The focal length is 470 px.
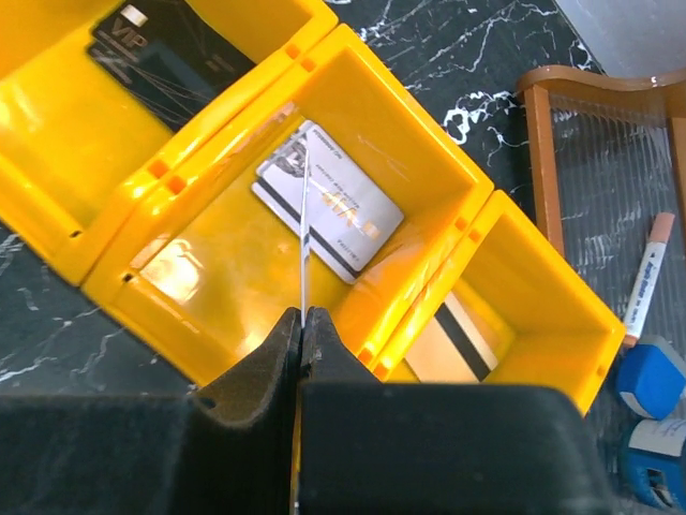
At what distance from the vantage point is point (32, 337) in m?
0.229

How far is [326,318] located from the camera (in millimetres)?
131

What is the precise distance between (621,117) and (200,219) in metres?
0.371

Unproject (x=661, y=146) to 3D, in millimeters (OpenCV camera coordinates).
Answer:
(291, -101, 431)

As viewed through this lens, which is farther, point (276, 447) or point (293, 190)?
point (293, 190)

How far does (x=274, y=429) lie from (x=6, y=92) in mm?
265

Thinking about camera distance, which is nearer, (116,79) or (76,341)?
(76,341)

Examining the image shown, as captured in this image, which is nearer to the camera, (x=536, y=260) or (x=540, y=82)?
(x=536, y=260)

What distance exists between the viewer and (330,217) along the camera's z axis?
11.51 inches

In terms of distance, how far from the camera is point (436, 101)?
1.153 ft

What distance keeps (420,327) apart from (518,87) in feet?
0.803

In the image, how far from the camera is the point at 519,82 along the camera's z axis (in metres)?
0.368

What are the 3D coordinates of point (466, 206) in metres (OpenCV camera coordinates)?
(0.065, -0.027, 0.247)

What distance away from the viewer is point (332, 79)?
25.6cm

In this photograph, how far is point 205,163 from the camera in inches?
7.73

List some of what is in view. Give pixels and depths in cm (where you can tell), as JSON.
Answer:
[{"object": "thin credit card", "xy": [304, 236]}, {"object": "dark card", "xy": [167, 48], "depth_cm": 27.3}, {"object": "orange bin", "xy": [215, 123], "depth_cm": 20.2}]

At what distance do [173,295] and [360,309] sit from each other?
0.342 ft

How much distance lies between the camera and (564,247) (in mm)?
351
